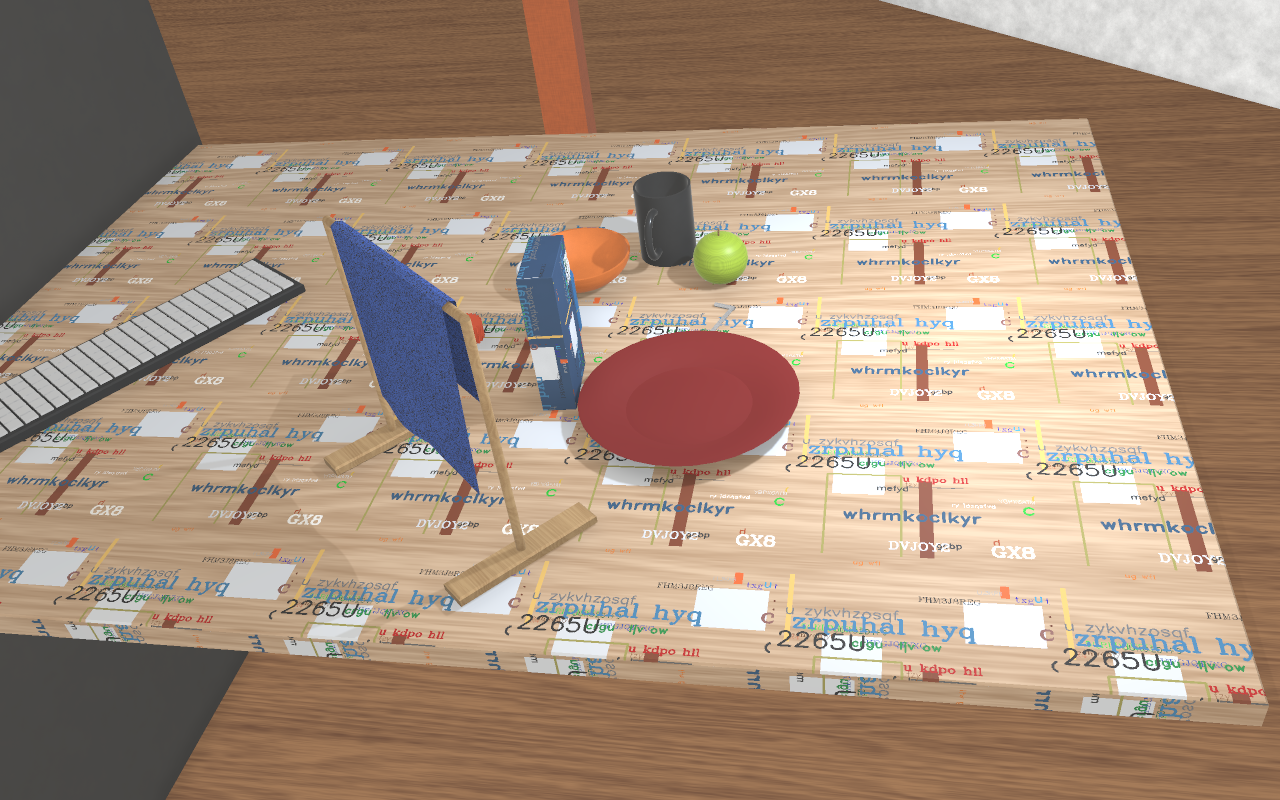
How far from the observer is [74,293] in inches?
64.09

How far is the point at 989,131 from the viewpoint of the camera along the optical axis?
5.612 ft

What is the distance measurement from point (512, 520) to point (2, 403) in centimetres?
75.5

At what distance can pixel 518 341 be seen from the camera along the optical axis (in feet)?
4.584

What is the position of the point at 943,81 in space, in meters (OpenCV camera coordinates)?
(1.086, -1.139, 4.020)

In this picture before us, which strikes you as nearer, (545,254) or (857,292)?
(545,254)

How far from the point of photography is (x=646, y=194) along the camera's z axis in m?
1.505

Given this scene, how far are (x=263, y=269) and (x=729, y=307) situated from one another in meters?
0.673

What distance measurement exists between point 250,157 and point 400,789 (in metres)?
1.122

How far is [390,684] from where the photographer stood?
211.5 cm

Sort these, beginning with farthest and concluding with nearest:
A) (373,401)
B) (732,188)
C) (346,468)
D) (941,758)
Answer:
(941,758) > (732,188) > (373,401) > (346,468)

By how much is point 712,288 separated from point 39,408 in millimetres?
842

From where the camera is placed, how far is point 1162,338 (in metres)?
2.690

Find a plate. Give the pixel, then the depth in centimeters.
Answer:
(688, 398), 125.9 centimeters

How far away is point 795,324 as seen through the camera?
135.9 cm

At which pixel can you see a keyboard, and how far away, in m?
(138,348), 1.453 m

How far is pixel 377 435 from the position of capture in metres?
1.257

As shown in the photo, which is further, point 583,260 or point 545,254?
point 583,260

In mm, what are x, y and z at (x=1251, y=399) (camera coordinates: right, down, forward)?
(1350, -1, 2481)
